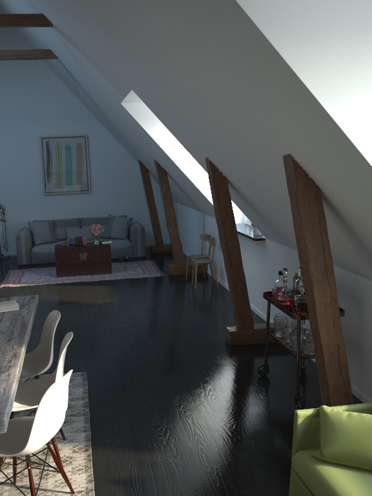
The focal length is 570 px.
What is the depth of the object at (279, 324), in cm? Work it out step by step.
Edges: (279, 314), (279, 338)
Physical size: about 19.6 cm
Size in pixels = 338 - 314 = 24 px
Distance = focal length * physical size / size in pixels = 570 * 19.6 / 24 = 465.5 cm
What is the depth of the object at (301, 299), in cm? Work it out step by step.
Edges: (299, 287), (302, 315)
Physical size: about 20.4 cm
Size in pixels = sqrt((302 - 299)^2 + (315 - 287)^2) = 28 px
Distance = focal length * physical size / size in pixels = 570 * 20.4 / 28 = 415.3 cm
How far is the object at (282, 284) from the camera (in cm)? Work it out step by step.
Edges: (283, 268), (285, 305)
Physical size: about 28.8 cm
Size in pixels = sqrt((285 - 283)^2 + (305 - 268)^2) = 37 px
Distance = focal length * physical size / size in pixels = 570 * 28.8 / 37 = 443.7 cm
